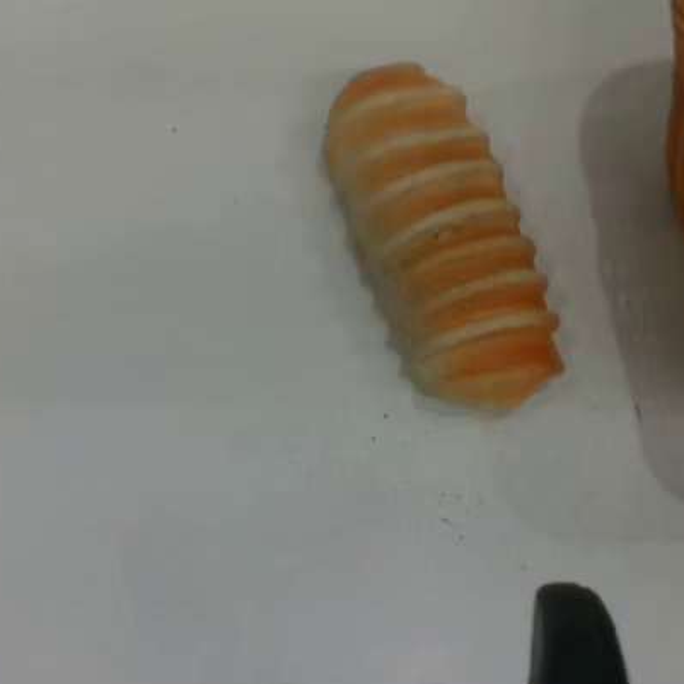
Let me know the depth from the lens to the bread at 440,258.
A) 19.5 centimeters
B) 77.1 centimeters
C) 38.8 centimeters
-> C
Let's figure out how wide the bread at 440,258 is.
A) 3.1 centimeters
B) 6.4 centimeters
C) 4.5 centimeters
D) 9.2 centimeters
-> B
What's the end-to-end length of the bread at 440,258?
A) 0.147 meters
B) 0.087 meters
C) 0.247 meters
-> A
